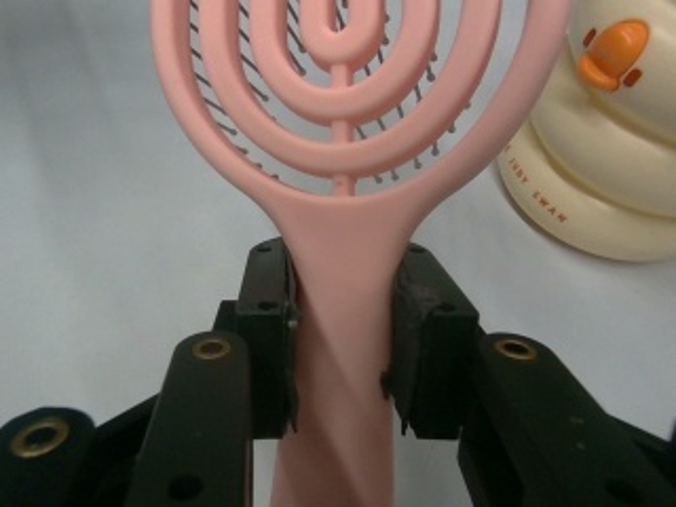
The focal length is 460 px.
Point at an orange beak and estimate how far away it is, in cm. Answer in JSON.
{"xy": [615, 47], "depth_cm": 14.9}
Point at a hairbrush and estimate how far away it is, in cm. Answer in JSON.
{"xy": [345, 62], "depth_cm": 8.1}
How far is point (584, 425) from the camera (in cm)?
5.5
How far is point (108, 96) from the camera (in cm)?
24.9
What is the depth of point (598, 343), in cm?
18.7
